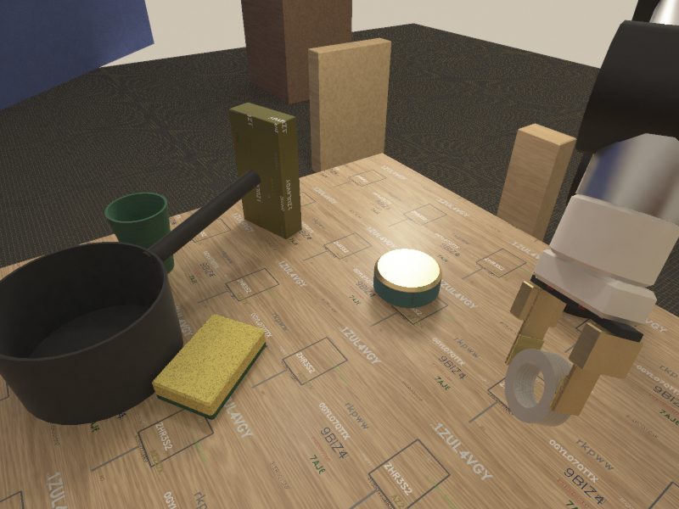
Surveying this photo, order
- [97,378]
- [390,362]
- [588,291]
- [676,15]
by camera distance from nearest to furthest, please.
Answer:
[588,291] → [676,15] → [97,378] → [390,362]

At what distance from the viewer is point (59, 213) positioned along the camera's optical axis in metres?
2.229

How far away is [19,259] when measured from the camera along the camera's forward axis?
1.934 m

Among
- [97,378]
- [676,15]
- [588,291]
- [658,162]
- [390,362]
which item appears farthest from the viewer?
[390,362]

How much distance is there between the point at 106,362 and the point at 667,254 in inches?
17.15

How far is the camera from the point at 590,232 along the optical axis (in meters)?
0.285

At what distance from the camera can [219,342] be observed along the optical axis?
484 millimetres

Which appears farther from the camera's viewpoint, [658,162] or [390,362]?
[390,362]

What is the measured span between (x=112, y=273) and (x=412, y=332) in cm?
35.6

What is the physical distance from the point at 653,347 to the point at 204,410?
1.608 feet

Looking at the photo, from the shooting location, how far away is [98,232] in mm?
2095

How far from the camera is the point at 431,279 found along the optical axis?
554 millimetres

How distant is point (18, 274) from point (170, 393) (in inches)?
8.07

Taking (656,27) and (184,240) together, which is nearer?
(656,27)

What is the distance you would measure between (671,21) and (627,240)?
16.2 cm

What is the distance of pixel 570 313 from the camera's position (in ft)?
1.808

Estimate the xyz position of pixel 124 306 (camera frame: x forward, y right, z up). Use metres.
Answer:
(0.557, -0.263, -0.064)

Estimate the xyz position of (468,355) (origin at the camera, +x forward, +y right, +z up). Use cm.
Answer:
(50.3, 14.2, -11.2)

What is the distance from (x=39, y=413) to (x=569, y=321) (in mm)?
574

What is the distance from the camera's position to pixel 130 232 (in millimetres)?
547

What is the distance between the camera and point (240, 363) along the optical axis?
0.463 metres

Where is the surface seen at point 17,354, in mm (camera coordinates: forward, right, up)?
(474, -334, -104)

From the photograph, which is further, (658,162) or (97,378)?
(97,378)
